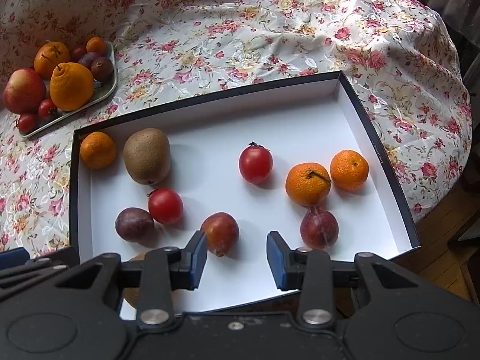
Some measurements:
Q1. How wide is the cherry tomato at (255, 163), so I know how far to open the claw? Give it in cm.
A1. 3.4 cm

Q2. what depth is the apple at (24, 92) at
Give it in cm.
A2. 31.1 cm

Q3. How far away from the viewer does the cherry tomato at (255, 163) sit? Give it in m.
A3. 0.268 m

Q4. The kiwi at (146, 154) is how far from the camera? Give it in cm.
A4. 26.1 cm

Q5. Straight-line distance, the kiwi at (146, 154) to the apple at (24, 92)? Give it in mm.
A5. 255 mm

